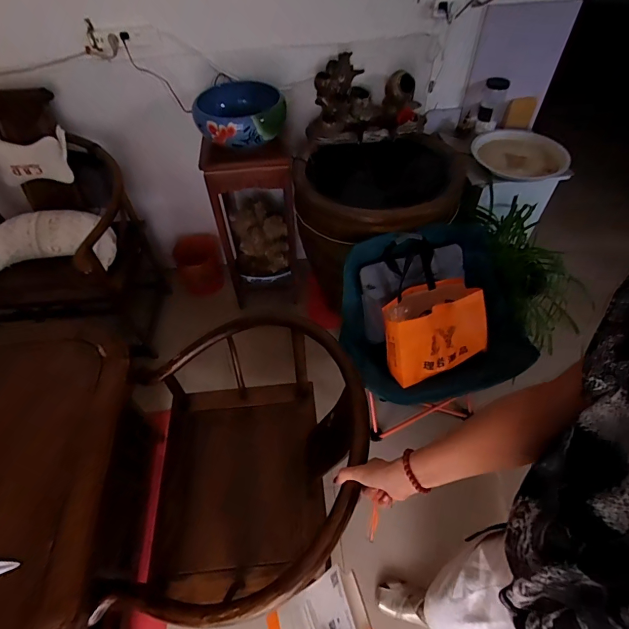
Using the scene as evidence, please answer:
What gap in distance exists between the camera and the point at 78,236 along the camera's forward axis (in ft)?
5.352

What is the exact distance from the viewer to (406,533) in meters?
1.312

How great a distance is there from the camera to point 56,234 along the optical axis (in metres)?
1.604

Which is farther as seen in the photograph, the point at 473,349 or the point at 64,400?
the point at 473,349

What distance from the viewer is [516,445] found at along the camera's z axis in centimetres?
49.3

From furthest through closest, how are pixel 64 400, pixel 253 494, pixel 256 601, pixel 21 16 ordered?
pixel 21 16
pixel 253 494
pixel 64 400
pixel 256 601

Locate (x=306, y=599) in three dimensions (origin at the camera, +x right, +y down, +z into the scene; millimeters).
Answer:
(-11, 416, 567)

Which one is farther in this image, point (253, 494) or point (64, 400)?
point (253, 494)

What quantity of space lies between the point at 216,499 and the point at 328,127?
4.534 ft

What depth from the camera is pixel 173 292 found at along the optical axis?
6.772 feet

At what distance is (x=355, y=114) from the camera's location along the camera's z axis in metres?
1.684

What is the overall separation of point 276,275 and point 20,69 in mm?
1341

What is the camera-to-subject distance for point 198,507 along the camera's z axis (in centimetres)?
105.0

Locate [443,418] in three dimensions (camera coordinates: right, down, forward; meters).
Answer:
(0.511, 0.411, 1.542)

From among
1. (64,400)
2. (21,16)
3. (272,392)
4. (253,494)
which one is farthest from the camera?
(21,16)

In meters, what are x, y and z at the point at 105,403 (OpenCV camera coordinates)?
(-0.484, 0.206, 0.901)

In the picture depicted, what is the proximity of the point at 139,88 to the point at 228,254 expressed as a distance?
0.773m

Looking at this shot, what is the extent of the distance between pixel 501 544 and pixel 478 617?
0.515 feet

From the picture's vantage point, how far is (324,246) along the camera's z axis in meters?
1.527

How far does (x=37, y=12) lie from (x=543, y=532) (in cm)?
203.6

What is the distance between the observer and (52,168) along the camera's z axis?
154.2cm

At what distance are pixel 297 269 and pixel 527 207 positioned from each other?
3.430 feet

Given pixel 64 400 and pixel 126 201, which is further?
pixel 126 201
